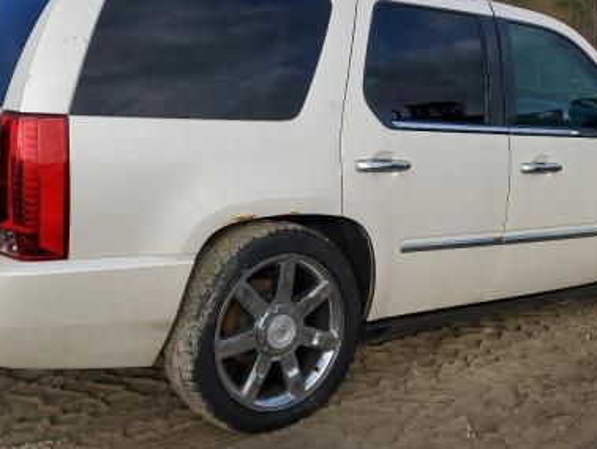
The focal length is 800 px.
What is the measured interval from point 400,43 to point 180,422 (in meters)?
1.84

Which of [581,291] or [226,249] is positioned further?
[581,291]

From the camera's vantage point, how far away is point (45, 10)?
2758mm

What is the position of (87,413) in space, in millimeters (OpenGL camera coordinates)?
(-876, -783, -3387)

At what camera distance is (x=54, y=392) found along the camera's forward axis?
3569mm

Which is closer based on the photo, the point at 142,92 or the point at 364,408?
the point at 142,92

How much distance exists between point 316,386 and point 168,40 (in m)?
1.49

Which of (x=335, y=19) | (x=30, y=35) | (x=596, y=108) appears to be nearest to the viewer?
(x=30, y=35)

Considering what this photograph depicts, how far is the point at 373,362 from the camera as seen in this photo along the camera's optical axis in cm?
393

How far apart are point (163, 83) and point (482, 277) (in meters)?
1.79

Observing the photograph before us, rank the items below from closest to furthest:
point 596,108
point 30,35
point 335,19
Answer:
point 30,35 → point 335,19 → point 596,108

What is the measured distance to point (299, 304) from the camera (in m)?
3.16

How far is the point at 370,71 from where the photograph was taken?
330 cm

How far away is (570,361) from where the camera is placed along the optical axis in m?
3.99

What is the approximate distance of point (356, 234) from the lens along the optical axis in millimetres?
3337

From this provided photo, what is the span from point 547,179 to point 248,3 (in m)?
1.72

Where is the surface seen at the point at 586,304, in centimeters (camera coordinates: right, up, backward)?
(178, -49, -494)

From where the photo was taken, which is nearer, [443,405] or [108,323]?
[108,323]

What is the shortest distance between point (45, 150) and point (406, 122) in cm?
150

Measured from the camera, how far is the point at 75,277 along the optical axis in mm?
2678

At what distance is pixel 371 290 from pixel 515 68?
1337 mm

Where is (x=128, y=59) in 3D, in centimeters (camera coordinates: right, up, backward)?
(-59, 57, -277)

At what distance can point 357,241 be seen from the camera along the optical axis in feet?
11.0
